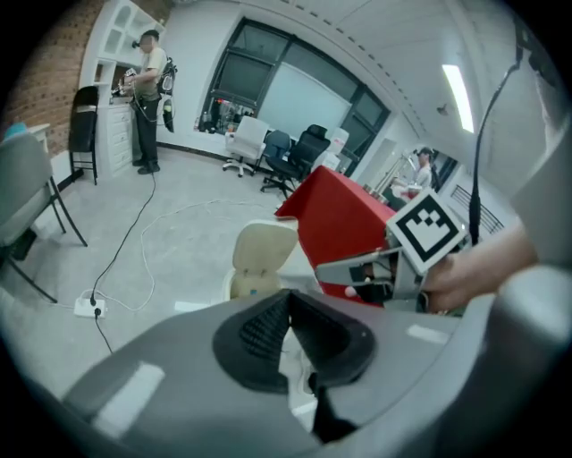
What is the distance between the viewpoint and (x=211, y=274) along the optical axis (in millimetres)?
749

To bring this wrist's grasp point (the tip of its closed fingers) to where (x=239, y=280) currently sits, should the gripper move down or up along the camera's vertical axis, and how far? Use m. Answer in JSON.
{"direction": "down", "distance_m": 0.164}

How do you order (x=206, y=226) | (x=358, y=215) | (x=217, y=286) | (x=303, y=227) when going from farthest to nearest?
(x=206, y=226), (x=217, y=286), (x=303, y=227), (x=358, y=215)

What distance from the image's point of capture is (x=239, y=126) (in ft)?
5.807

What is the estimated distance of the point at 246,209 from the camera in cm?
137.4

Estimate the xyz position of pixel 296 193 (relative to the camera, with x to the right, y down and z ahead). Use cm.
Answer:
(4.3, -14.4, 62.7)

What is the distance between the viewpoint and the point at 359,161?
2.978m

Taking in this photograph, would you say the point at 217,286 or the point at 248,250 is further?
the point at 217,286

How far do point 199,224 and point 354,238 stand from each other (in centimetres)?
109.1

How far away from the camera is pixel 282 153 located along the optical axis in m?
2.027

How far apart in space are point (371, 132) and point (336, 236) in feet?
11.856

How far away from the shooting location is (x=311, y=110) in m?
2.116

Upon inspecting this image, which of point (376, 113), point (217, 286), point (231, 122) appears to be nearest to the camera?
point (217, 286)

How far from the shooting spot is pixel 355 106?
209.4 cm

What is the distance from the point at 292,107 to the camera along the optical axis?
6.655 feet

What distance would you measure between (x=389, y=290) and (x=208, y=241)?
1044 millimetres

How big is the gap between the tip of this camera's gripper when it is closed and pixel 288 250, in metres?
0.330

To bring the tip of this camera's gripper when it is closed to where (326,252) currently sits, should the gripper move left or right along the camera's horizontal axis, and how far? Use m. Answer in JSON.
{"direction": "right", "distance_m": 0.116}

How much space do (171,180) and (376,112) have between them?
4.151 meters

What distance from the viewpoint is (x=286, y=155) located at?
2.371 meters

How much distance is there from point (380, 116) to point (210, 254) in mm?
4166

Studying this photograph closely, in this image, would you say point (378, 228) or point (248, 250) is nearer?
point (378, 228)

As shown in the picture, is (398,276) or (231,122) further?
(231,122)

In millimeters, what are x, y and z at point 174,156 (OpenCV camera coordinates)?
(-1694, -1013, 1556)

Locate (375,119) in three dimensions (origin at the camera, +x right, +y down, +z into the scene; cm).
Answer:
(211.4, -250.1, 238.0)

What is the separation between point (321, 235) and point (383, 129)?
144.89 inches

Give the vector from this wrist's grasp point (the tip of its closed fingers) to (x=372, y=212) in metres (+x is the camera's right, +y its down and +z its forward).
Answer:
(0.198, -0.082, 0.185)
